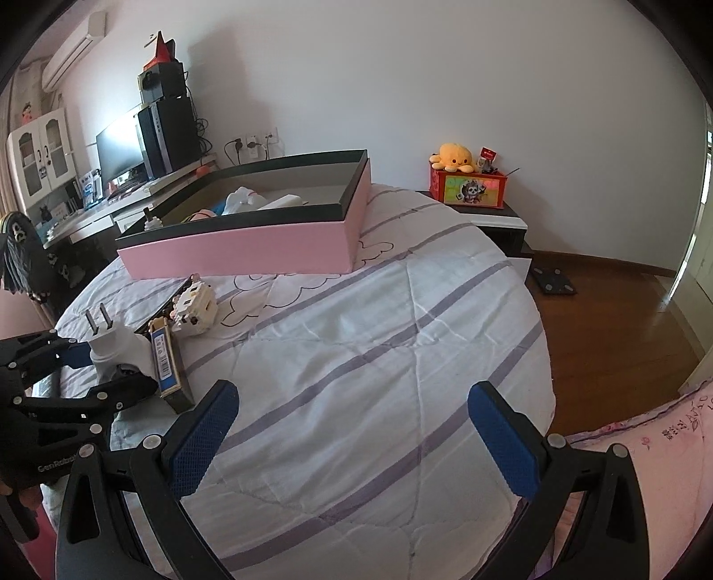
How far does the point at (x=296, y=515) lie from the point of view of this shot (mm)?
88 millimeters or so.
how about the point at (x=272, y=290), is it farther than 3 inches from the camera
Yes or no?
yes
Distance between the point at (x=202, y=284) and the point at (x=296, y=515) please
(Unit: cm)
I'd say 16.8 centimeters.
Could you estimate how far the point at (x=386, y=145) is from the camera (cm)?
Close to 111.7 centimeters.
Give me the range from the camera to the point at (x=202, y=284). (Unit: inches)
7.3 inches.
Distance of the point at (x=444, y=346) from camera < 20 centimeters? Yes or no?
yes
